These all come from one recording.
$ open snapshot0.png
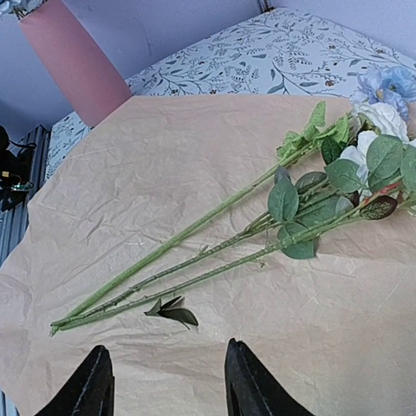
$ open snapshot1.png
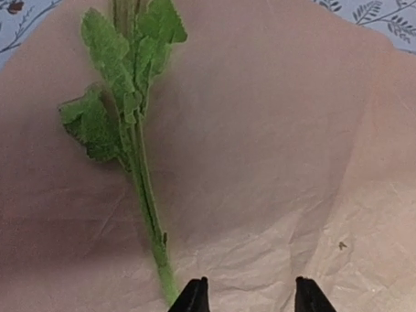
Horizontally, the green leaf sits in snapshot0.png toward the right.
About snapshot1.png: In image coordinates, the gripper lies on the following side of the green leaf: right.
